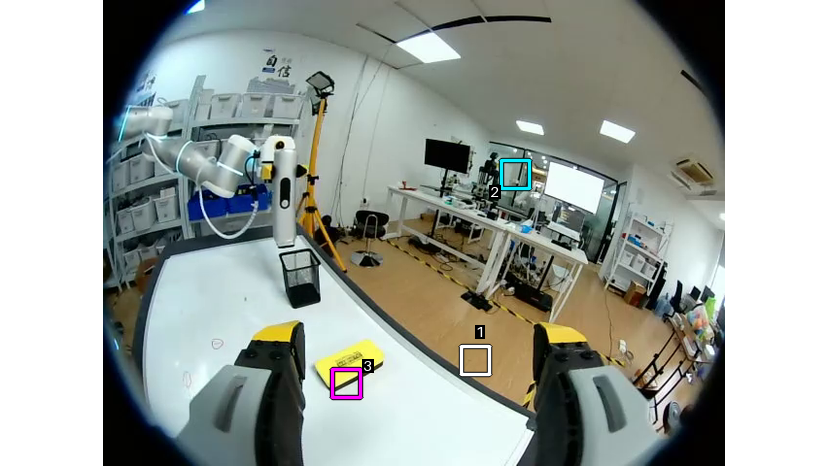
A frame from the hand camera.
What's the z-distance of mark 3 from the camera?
0.23 m
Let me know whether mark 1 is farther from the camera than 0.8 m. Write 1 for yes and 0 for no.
1
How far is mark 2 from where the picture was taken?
5.15 m
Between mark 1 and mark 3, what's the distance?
1.22 m
